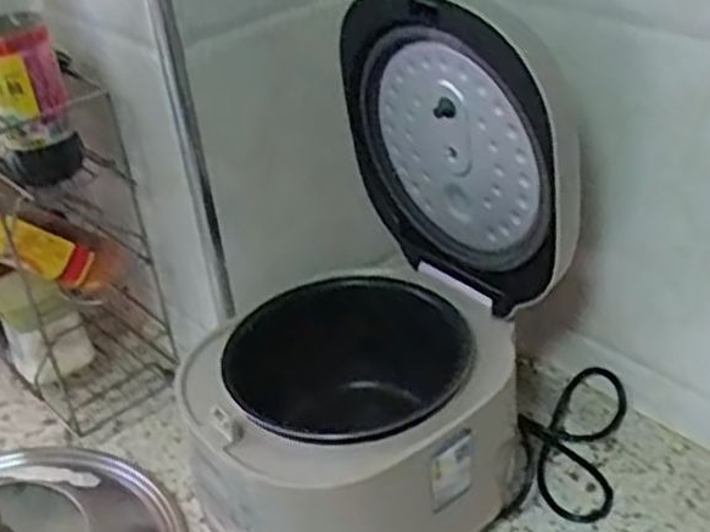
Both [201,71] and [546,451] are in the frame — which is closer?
[201,71]

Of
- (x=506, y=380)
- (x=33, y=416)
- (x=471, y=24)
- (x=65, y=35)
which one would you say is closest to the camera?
(x=471, y=24)

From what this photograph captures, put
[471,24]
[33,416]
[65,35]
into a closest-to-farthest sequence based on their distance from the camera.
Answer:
1. [471,24]
2. [65,35]
3. [33,416]

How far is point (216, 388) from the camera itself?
0.719 m

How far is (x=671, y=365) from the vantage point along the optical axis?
77.3 centimetres

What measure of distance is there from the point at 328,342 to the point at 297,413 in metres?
0.072

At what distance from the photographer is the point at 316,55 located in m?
0.817

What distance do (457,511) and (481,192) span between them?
254mm

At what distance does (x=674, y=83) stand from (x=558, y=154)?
10.8cm

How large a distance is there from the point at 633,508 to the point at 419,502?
22.3 centimetres

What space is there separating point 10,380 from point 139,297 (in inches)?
9.40

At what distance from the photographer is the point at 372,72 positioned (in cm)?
73.9

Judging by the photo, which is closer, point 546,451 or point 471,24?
point 471,24

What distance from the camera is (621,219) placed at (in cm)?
76.0

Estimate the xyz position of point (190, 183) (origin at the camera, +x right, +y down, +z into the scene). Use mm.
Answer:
(-148, -75, 798)

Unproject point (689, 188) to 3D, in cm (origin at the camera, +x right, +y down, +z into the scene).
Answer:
(25.4, -5.9, 68.5)

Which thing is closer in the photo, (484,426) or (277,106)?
(484,426)

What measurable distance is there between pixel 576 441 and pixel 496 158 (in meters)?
0.314

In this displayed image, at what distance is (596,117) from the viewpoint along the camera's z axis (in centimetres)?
72.4

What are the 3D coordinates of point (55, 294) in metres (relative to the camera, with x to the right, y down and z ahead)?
(-0.291, 0.027, 0.854)

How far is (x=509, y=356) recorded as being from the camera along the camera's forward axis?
0.706 meters

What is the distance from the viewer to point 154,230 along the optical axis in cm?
82.7

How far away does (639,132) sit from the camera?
0.695 meters
